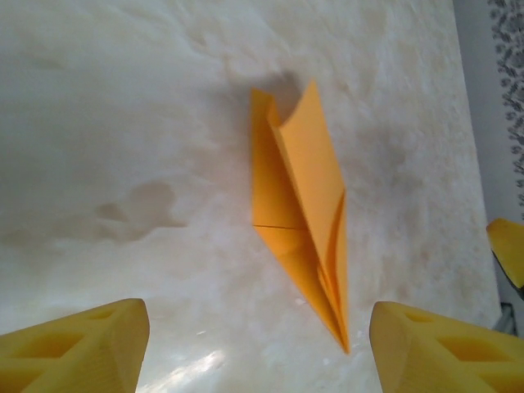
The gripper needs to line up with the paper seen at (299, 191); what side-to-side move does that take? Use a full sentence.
Lining my fingers up with the paper seen at (299, 191) takes a sideways move of 1 in right.
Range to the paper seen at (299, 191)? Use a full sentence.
The camera is separated from the paper seen at (299, 191) by 7 in.
